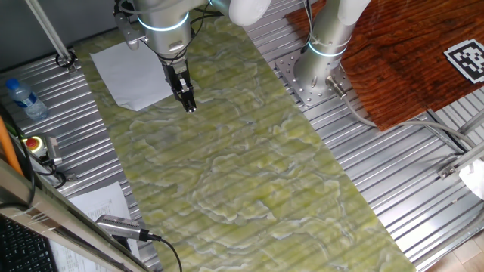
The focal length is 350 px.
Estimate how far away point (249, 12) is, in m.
0.623
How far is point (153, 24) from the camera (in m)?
0.660
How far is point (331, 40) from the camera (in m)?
1.021
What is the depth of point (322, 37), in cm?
102.7
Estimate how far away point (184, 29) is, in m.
0.705
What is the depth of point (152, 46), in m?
0.728
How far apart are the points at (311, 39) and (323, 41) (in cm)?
4.9
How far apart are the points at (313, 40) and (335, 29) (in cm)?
9.4
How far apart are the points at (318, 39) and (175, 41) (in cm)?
50.5
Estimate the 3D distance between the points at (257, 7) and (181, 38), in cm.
17.7
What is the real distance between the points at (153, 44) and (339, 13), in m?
0.509
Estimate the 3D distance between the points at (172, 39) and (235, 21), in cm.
14.5
